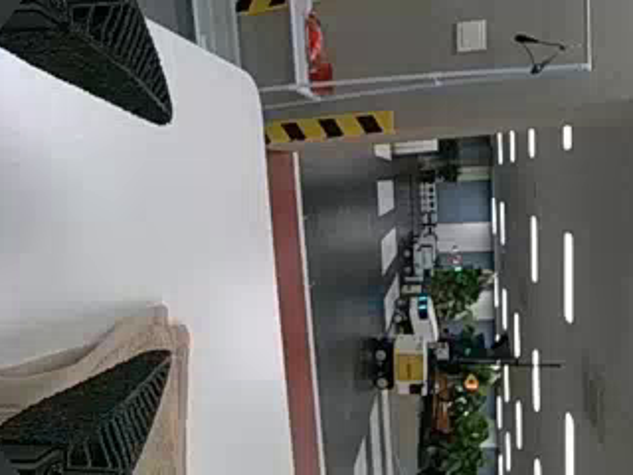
(1) Need to know the nearer one: the towel near (179,394) or the surface at (319,260).
Solution: the towel near (179,394)
(2) How far away from the viewer does the surface at (123,169) sit, in m? Roughly is fine.
Solution: 0.3 m
(3) From where the camera stands, is the surface at (30,313) or the surface at (305,224) closer?
Solution: the surface at (30,313)
